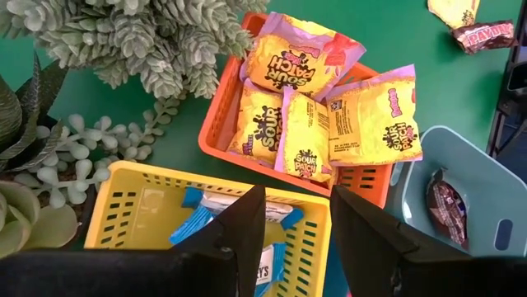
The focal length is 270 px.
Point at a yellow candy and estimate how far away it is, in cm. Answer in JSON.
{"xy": [255, 141], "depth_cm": 22.1}
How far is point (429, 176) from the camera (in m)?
0.294
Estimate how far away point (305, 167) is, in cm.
22.2
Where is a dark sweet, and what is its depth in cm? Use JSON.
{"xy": [480, 36], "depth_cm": 32.5}
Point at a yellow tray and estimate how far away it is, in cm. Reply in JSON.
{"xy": [140, 214], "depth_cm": 20.6}
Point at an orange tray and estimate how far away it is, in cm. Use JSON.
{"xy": [365, 178], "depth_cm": 23.3}
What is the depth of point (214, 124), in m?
0.196
